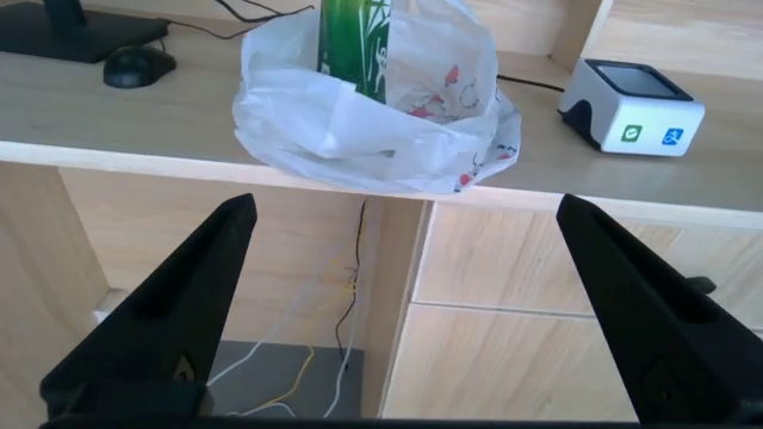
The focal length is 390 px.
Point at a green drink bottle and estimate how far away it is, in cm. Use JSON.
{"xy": [355, 43], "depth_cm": 31.7}
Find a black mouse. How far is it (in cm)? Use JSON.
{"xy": [136, 66], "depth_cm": 39.5}
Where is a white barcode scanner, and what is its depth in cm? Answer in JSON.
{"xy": [630, 106], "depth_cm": 36.8}
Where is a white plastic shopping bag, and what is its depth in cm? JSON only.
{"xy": [371, 113], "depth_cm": 20.1}
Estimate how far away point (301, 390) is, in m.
1.06
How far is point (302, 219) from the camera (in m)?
0.88
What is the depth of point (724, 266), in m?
0.39
